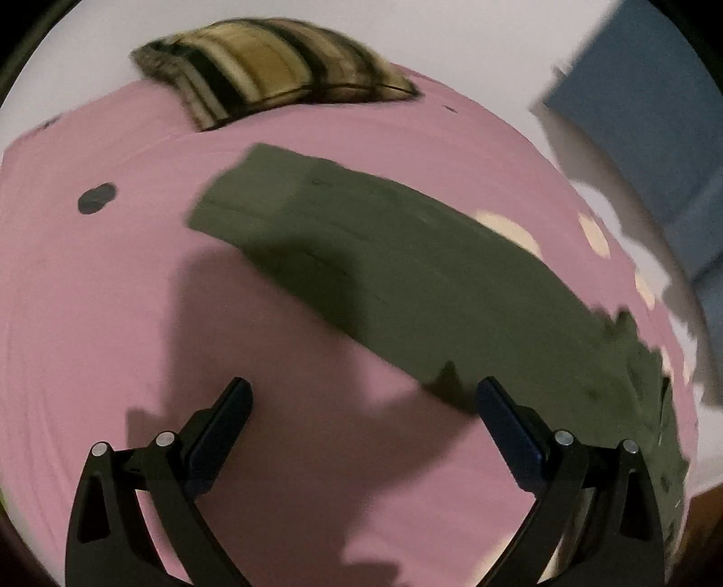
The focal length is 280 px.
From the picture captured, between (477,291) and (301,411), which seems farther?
(477,291)

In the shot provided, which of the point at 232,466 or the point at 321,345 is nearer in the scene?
the point at 232,466

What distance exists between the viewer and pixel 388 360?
137 millimetres

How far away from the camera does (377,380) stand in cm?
13.0

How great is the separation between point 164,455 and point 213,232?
125 mm

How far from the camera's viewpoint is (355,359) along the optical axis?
132mm

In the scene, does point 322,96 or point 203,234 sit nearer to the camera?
point 203,234

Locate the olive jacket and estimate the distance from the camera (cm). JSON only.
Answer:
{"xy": [407, 271], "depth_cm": 16.0}

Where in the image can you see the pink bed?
[113, 316]

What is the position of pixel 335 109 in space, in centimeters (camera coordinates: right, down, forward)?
(-3.3, -23.5, 28.1)

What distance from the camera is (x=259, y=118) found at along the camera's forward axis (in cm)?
22.7

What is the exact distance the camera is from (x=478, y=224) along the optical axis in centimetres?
20.4

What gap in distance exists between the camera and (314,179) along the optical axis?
0.590 ft

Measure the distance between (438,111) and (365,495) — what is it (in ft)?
1.774

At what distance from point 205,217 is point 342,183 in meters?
0.096

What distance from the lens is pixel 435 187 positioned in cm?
24.2

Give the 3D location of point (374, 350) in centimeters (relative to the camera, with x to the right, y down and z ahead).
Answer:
(0.6, 2.4, 13.7)

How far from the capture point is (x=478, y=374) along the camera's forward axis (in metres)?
0.146

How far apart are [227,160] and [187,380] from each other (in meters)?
0.165
